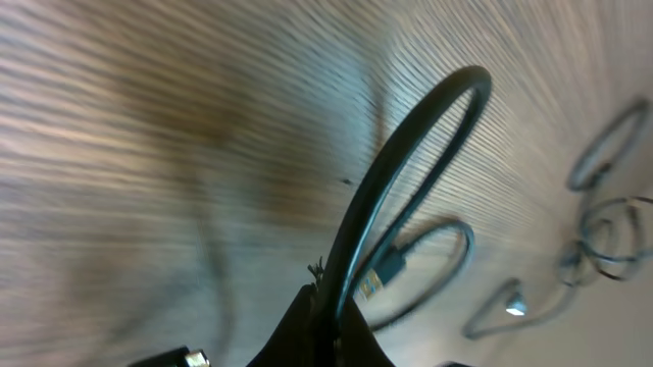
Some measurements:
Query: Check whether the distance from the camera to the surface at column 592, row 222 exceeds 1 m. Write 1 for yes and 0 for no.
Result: 0
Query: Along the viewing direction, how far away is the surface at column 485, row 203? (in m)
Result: The depth is 0.236 m.
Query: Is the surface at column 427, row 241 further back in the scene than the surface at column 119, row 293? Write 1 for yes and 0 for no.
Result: 1
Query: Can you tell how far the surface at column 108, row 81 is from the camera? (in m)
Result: That's 0.073 m.
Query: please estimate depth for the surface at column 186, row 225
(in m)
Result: It's roughly 0.106 m from the lens.
